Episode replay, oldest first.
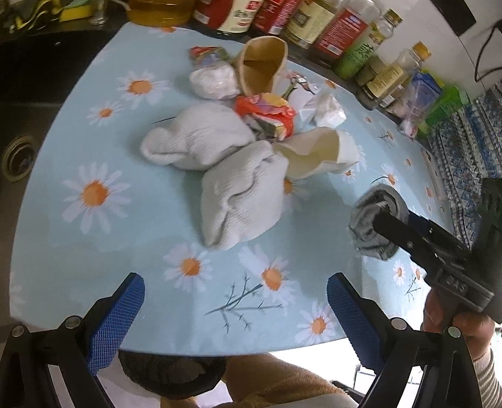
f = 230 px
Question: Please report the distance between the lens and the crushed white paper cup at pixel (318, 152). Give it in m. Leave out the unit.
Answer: 0.195

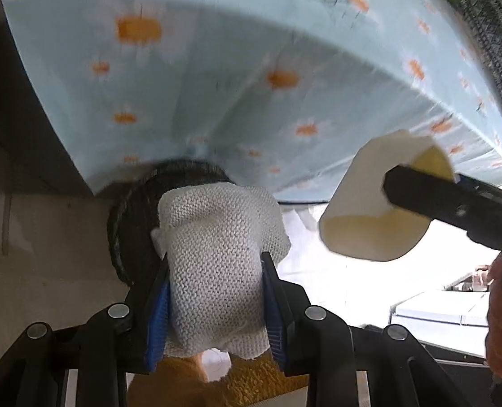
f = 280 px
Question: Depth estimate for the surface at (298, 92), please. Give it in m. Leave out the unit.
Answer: 0.202

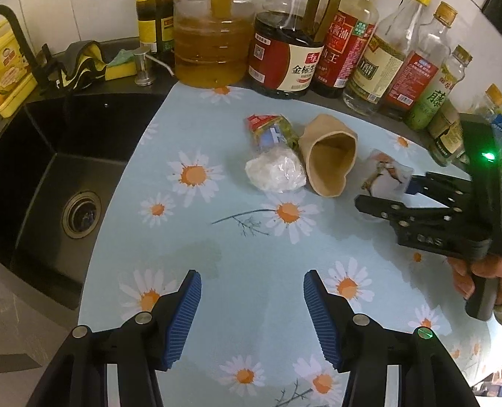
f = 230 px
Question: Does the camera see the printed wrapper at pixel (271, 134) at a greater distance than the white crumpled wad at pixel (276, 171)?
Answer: yep

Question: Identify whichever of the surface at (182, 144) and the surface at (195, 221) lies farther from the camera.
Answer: surface at (182, 144)

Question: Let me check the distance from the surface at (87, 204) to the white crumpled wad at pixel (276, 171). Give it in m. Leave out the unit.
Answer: 0.438

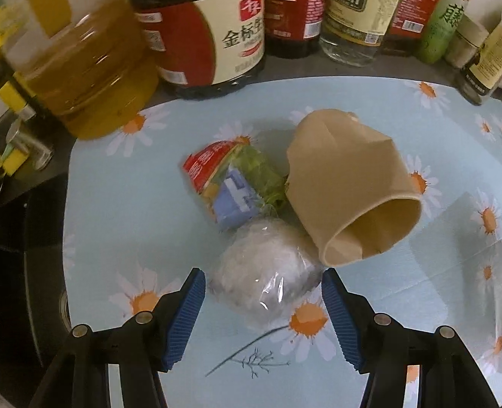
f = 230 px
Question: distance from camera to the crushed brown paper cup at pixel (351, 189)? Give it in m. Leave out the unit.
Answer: 0.084

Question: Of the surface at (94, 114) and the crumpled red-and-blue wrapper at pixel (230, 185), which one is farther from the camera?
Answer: surface at (94, 114)

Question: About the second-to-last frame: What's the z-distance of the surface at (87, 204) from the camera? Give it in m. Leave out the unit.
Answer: 0.410

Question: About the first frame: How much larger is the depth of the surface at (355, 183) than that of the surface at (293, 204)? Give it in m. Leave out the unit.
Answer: 0.059

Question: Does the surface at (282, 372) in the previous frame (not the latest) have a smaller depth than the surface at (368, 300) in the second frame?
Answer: yep

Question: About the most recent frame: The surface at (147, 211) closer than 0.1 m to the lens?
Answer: nope

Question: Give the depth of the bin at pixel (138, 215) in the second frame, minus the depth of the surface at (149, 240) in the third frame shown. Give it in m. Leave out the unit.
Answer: 0.198

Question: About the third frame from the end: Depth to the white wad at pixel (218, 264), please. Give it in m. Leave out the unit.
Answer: 0.102

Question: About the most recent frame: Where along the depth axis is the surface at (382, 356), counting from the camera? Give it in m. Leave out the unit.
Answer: 0.051

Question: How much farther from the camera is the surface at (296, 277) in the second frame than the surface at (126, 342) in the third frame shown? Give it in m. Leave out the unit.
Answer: 1.065

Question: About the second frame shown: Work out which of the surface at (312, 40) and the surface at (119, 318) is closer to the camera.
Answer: surface at (119, 318)

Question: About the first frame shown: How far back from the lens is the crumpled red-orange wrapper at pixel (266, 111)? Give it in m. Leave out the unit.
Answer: 0.213

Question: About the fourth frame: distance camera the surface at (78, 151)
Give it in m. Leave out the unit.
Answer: 0.178

